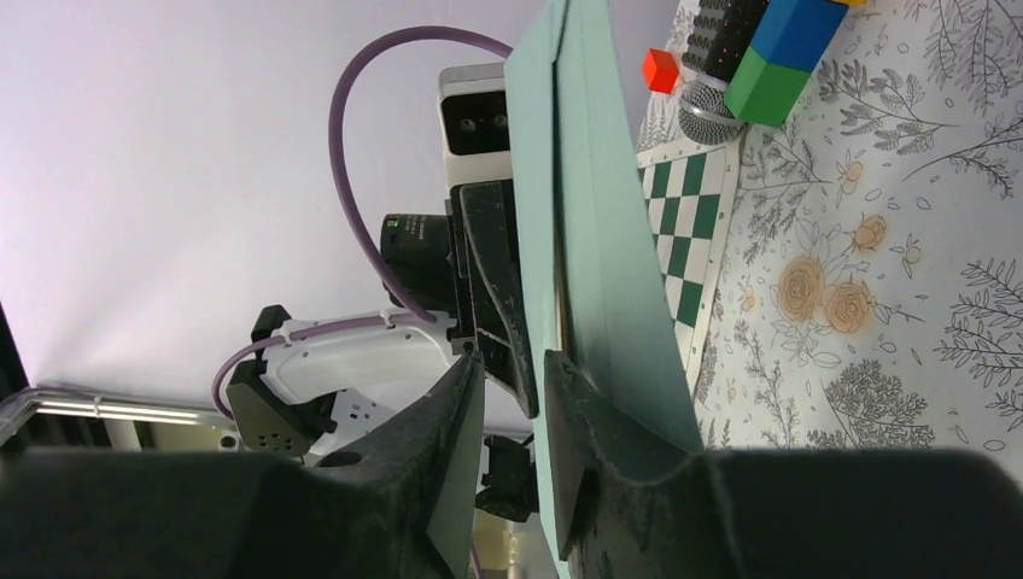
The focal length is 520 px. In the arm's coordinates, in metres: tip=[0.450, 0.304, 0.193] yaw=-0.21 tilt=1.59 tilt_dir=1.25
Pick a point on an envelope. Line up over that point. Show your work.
Envelope: at (573, 157)
Spot straight below the gripper: right of the image
Error right in the image: about 0.047 m, ignoring height (the point only appears left of the landing spot because of the viewpoint)
Error up in the image: about 0.035 m
Image right, in the arm's axes = (cos(yaw), sin(yaw)) = (cos(-0.21), sin(-0.21)) = (0.978, -0.208)
Image up, in the arm's axes = (-sin(yaw), cos(yaw)) = (0.208, 0.978)
Move = error right * image right + error up * image up = 0.047 * (0.978, -0.208) + 0.035 * (0.208, 0.978) = (0.053, 0.024) m
New position = tip + move = (0.450, 0.304) + (0.053, 0.024) = (0.503, 0.328) m
Distance to move = sqrt(0.053^2 + 0.024^2) = 0.058 m
Already lined up (within 0.02 m)? 0.058 >= 0.02, so no
